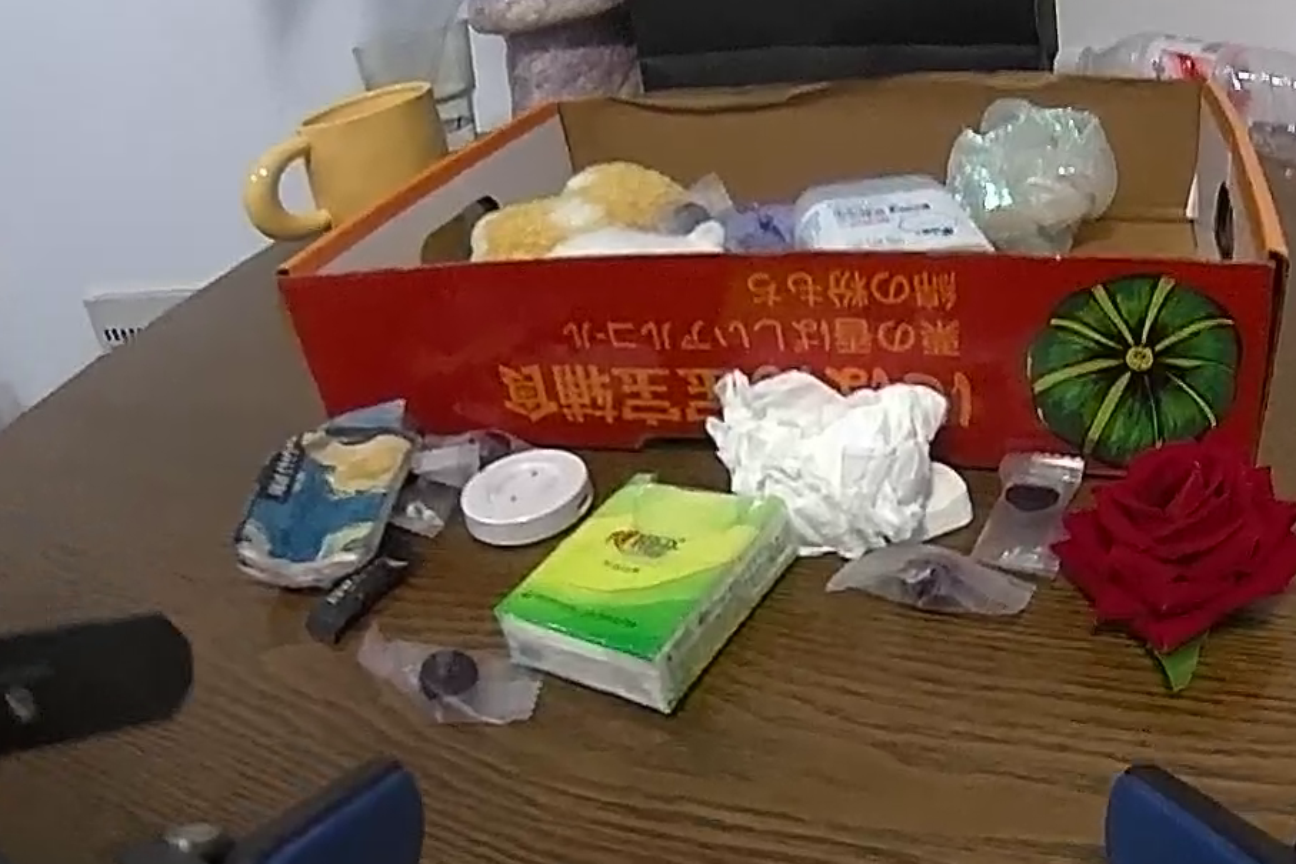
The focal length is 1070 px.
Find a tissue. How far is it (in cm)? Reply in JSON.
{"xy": [849, 461], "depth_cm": 28.0}
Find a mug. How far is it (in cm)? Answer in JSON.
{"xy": [365, 146], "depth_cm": 60.2}
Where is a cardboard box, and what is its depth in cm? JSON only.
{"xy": [1119, 346], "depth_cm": 27.5}
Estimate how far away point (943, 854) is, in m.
0.208
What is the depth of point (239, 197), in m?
1.024
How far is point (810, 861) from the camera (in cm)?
21.1
